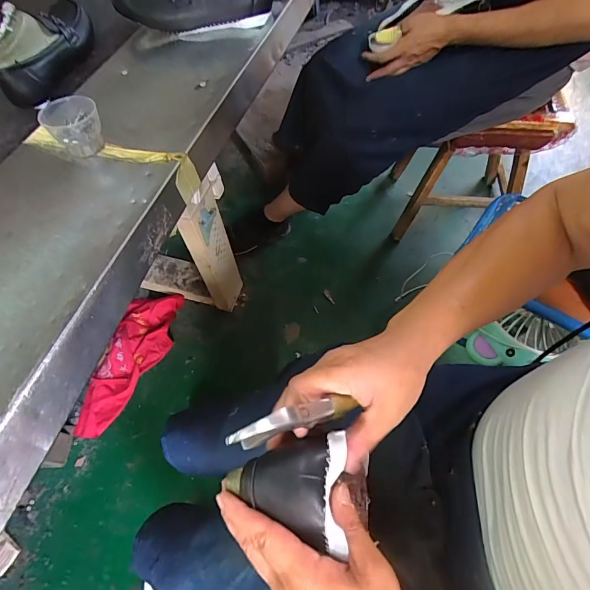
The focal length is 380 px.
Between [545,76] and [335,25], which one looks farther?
[335,25]

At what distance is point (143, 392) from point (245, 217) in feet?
1.959

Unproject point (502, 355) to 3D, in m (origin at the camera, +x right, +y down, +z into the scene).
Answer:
(0.362, 0.103, 0.666)

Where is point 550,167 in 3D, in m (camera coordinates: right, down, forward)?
(0.972, -0.488, 1.418)

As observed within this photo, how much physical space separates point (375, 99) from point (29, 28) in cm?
62.1

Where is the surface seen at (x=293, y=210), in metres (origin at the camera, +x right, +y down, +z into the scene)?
(-0.005, -0.254, 1.113)

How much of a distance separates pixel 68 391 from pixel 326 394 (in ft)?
0.792

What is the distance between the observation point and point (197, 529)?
471 mm

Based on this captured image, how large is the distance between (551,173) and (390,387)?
1.557 m

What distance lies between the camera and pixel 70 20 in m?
0.633

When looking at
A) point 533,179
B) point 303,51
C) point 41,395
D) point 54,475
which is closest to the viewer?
point 41,395

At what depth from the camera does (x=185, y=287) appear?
3.580 feet

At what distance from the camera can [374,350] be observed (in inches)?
12.49

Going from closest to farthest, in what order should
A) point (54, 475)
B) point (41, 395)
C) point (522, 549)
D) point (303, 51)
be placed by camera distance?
point (522, 549), point (41, 395), point (54, 475), point (303, 51)

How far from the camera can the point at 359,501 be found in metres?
0.372

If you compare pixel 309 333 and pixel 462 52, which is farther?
pixel 309 333

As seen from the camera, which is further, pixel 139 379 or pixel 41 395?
pixel 139 379

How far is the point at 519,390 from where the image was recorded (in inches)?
14.27

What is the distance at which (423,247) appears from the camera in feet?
4.081

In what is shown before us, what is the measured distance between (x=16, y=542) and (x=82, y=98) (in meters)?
0.984

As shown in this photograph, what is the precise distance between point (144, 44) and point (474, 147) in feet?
2.435

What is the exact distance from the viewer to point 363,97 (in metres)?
0.790

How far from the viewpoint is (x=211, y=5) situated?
23.06 inches
